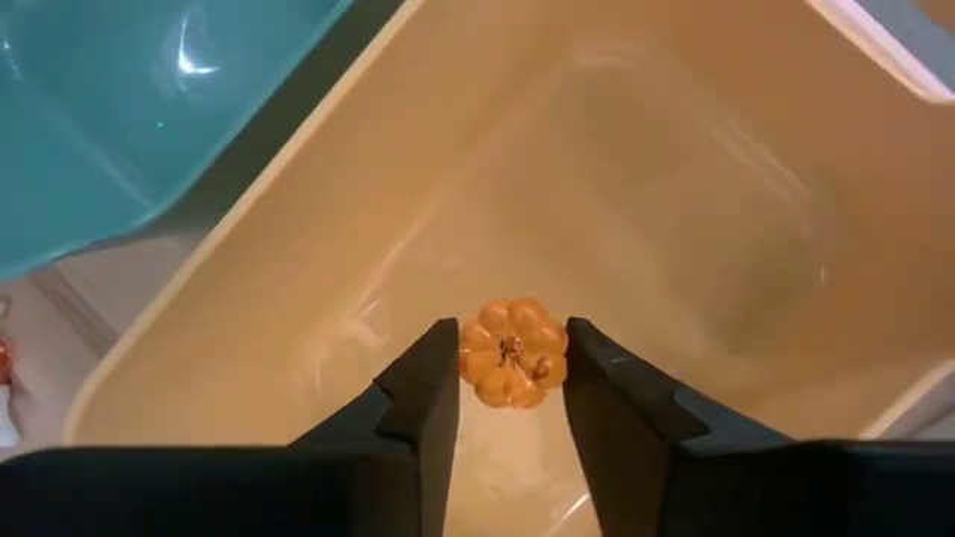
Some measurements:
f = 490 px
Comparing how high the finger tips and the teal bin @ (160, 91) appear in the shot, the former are lower.
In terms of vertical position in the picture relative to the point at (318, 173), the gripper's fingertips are further down.
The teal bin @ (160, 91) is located 16.6 cm from the end effector's fingertips.
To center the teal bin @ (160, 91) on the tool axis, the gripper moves 12.7 cm to the left and 5.3 cm up.
